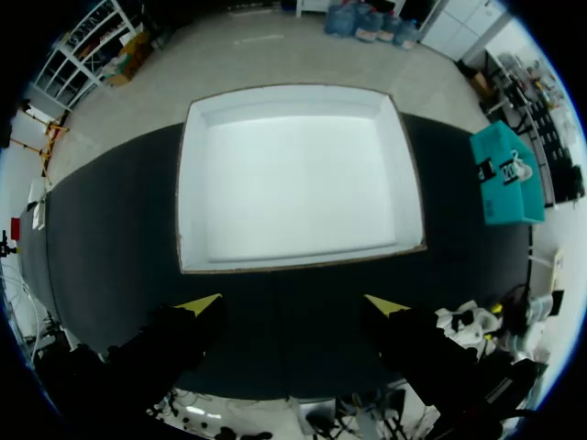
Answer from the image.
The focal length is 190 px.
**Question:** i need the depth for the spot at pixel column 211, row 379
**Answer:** 32.6 cm

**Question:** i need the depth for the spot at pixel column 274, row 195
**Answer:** 35.3 cm

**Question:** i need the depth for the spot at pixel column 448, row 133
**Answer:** 38.2 cm

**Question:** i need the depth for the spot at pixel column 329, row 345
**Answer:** 34.0 cm

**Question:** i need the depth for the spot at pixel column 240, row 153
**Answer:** 35.5 cm

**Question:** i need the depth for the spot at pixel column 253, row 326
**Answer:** 33.8 cm

